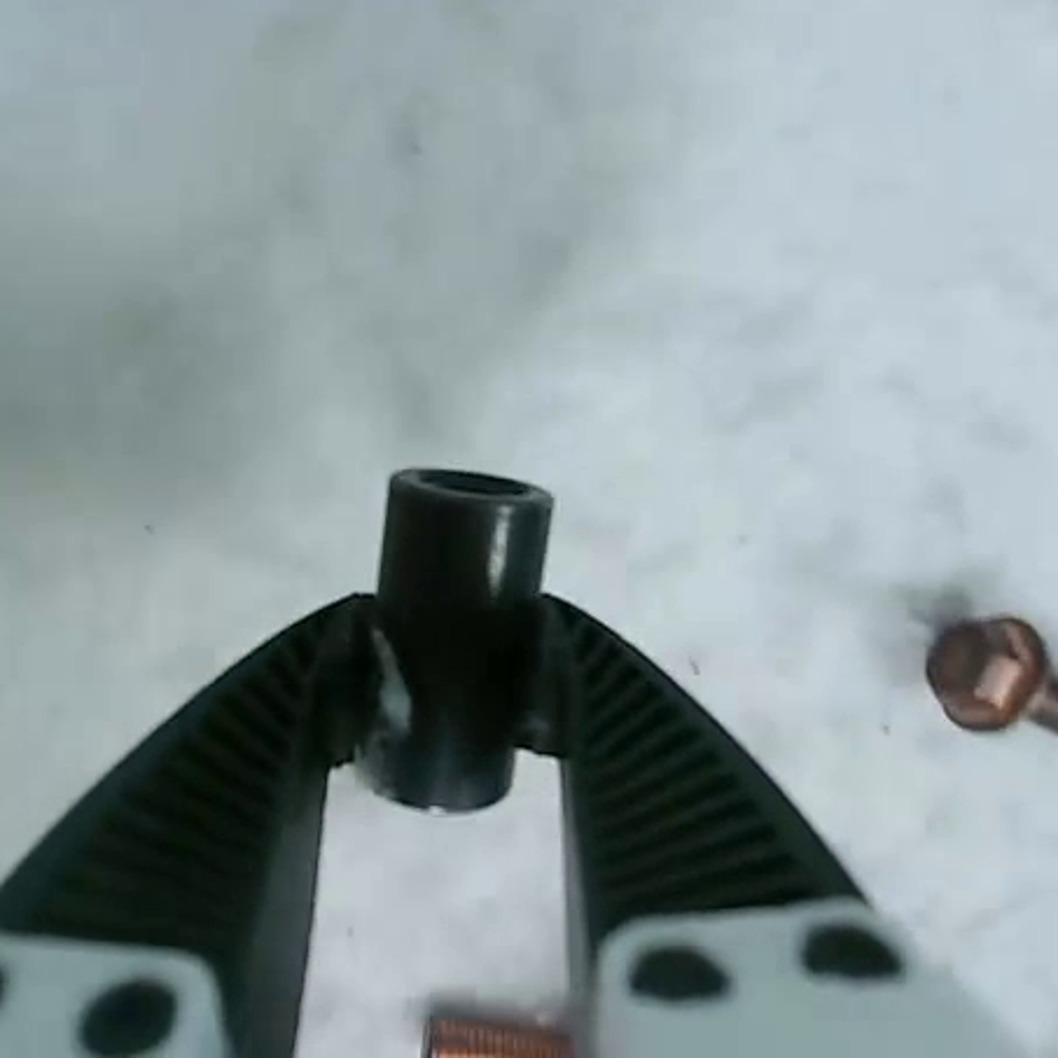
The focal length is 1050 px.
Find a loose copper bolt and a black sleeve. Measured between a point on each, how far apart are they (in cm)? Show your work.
Loose copper bolt: at (1028, 692), depth ≈ 15.8 cm
Black sleeve: at (468, 550), depth ≈ 11.8 cm
Gap in the image plane ≈ 8.6 cm
Depth gap = 15.8 - 11.8 = 4.0 cm
Total distance = √(gap in the image plane² + depth gap²) = √(8.6² + 4.0²) = 9.5 cm
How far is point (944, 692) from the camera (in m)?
0.167
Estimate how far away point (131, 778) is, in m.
0.098
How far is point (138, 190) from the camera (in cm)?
14.8
